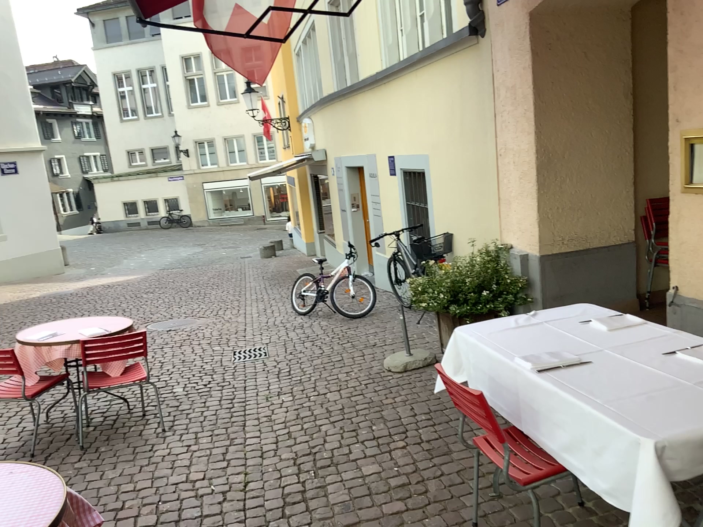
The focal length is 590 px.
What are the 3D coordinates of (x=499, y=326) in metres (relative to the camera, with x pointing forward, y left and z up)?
(2.81, -0.74, -0.30)

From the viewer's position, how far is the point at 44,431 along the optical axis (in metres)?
4.11

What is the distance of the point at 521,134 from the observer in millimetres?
4504

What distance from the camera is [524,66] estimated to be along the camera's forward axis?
4.39 metres

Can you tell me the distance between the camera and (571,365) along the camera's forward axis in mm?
2141

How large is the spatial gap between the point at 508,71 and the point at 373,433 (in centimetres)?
294

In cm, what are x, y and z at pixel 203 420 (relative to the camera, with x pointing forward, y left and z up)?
(434, 105, -116)

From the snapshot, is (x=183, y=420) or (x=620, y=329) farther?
(x=183, y=420)

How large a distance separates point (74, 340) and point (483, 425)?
3.24 m

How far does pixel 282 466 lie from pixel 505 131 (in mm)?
3049

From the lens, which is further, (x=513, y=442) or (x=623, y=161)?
(x=623, y=161)

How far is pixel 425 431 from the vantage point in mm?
3615

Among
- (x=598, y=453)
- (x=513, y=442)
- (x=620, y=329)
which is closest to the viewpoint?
(x=598, y=453)

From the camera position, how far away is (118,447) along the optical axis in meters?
3.92

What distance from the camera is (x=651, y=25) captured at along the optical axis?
14.4 feet

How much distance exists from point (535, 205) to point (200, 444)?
3.01 metres

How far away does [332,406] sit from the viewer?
14.1 feet

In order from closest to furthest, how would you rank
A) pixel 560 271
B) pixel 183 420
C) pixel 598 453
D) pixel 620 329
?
pixel 598 453, pixel 620 329, pixel 183 420, pixel 560 271

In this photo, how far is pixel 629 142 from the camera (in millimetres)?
4637

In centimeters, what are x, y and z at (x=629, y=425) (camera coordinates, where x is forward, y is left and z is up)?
(165, -80, -46)

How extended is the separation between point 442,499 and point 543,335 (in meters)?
0.93

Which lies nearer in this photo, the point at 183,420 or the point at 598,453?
the point at 598,453

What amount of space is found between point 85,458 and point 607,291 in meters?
4.07
